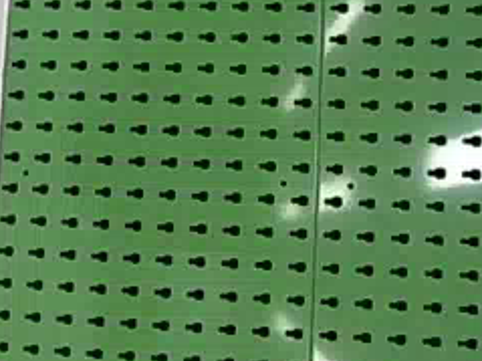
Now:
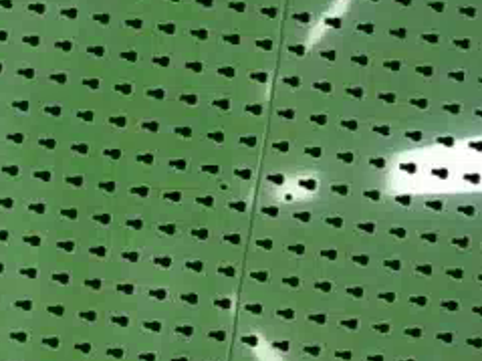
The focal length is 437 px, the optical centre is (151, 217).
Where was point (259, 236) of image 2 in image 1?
[326, 229]
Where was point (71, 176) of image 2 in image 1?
[131, 189]
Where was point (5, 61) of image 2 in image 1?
[56, 88]
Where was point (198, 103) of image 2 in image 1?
[247, 104]
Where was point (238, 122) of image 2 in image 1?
[289, 117]
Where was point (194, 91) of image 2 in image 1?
[241, 93]
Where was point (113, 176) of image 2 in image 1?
[173, 184]
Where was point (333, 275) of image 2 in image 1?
[408, 259]
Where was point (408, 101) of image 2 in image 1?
[461, 75]
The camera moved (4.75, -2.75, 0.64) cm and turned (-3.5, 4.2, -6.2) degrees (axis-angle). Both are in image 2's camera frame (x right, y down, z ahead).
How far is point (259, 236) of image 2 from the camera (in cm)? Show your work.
Same point in image 1: (326, 229)
Lens distortion: small
Corrected for the turn = (326, 229) rotated by (3.5, -4.2, 6.2) degrees = (289, 219)
Shift in x = 289 − 259 = 30 px
Pixels from centre = 289 − 151 = 138 px
Depth = (focal length × move right − pixels from centre × move ahead) / shift = (437 × 4.75 − 138 × 0.64) / 30 = (2075.75 − 88.32) / 30 = 1987.43 / 30 = 66.2 cm
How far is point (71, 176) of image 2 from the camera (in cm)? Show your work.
Same point in image 1: (131, 189)
Lens distortion: small
Corrected for the turn = (131, 189) rotated by (3.5, -4.2, 6.2) degrees = (103, 158)
Shift in x = 103 − 71 = 32 px
Pixels from centre = 103 − 151 = -48 px
Depth = (focal length × move right − pixels from centre × move ahead) / shift = (437 × 4.75 − (-48) × 0.64) / 32 = (2075.75 − (-30.72)) / 32 = 2106.47 / 32 = 65.8 cm
